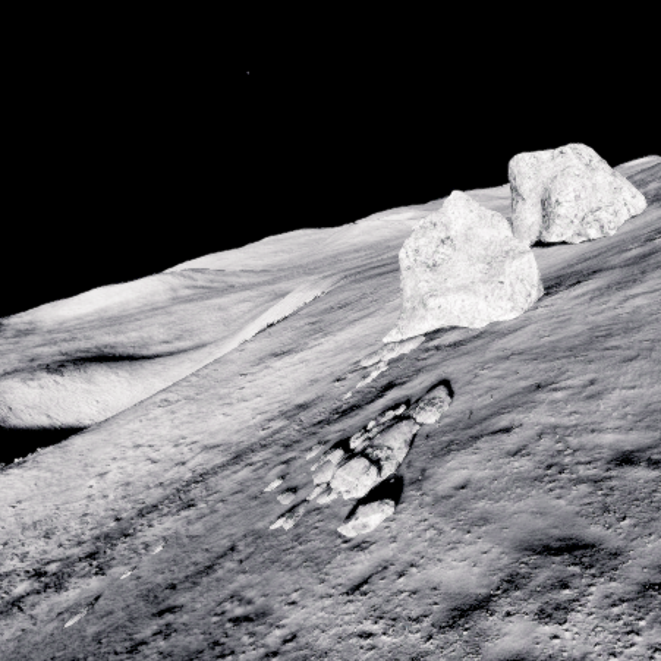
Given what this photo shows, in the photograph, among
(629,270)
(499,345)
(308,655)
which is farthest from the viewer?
(629,270)

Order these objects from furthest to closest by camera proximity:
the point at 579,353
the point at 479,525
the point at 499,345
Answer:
the point at 499,345
the point at 579,353
the point at 479,525

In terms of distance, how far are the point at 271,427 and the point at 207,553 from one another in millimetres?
10375

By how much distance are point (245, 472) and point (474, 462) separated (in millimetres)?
12158

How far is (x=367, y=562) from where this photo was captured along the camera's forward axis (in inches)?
340

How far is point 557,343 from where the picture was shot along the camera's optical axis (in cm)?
1424

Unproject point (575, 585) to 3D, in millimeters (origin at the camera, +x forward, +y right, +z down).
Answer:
(5924, 3214, 3346)

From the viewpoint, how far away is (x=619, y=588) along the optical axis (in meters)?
5.60

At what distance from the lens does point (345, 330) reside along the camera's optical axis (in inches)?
1443

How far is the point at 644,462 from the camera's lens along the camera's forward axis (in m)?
7.64

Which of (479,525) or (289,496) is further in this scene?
(289,496)

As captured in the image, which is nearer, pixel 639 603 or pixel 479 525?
pixel 639 603

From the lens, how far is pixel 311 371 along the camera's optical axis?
3063 cm

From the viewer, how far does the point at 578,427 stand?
31.0ft

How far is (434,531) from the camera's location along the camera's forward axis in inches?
330

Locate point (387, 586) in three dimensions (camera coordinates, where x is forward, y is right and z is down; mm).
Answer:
(7765, 982, 4343)

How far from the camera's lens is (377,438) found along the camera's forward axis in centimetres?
1287

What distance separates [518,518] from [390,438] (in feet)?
16.4

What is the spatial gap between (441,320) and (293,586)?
13.5m

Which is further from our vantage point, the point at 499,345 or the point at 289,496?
the point at 499,345

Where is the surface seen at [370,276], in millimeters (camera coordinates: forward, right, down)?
(69447, 6034, -7885)

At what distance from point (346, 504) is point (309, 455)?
5441 millimetres

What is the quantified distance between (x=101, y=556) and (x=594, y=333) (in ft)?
68.2
